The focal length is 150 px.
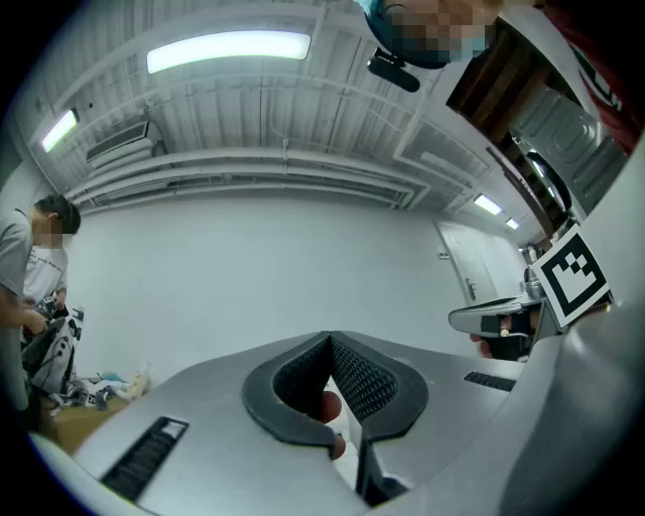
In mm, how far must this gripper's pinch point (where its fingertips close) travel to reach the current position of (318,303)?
1051

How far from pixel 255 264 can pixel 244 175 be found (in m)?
0.96

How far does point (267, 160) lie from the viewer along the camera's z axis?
1290 mm

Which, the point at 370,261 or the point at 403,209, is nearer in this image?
the point at 370,261

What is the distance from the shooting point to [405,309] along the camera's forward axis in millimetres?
1225

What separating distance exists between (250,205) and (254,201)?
68 millimetres

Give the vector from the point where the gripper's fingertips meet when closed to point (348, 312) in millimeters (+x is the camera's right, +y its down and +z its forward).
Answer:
(183, 382, 1016)

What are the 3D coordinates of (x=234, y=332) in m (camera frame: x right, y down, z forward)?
(-0.610, 0.518, 0.895)

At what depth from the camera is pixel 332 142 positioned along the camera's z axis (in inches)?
54.37

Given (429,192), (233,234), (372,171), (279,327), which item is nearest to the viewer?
(279,327)

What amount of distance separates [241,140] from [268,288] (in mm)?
1482

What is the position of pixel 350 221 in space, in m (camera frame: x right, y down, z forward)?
(0.286, -0.380, 1.587)

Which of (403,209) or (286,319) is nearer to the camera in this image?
(286,319)

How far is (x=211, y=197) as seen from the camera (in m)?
1.38

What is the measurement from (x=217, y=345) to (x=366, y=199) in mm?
2108

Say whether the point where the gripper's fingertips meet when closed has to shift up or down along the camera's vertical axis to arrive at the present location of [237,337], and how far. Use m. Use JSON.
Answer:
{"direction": "down", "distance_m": 0.495}

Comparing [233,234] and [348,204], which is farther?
[348,204]

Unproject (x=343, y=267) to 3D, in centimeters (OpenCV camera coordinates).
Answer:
(17.1, 9.4, 130.2)

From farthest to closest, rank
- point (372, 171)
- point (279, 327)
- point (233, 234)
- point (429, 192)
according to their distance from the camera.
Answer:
point (429, 192)
point (372, 171)
point (233, 234)
point (279, 327)

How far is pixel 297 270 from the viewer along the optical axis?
120.9cm

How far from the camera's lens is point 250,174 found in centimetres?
137.2

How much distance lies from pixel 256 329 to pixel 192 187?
1590 millimetres

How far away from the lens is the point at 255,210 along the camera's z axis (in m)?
1.41

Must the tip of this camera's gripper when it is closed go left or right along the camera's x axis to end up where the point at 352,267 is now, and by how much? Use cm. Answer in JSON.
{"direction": "right", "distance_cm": 24.6}

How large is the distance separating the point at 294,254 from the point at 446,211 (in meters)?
2.69

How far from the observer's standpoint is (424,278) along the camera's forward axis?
56.56 inches

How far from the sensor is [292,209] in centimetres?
150.5
